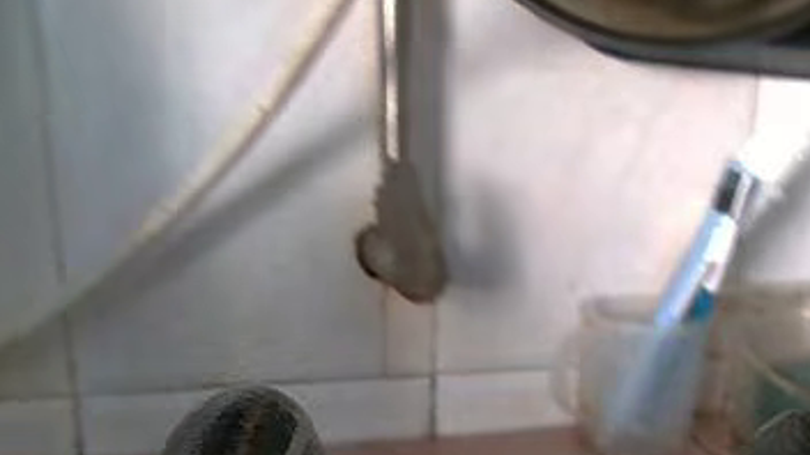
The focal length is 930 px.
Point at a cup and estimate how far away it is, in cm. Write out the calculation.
Pixel: (627, 373)
Opposite edges: (614, 450), (639, 298)
Size in the image = √((639 - 614)² + (450 - 298)²) = 154 px
Real size ≈ 8.4 cm
Distance from the camera = focal length × real size / size in the image = 930 × 8.4 / 154 = 50.7 cm
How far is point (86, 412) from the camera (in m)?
0.467
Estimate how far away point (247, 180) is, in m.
0.455
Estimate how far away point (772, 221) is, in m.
0.551
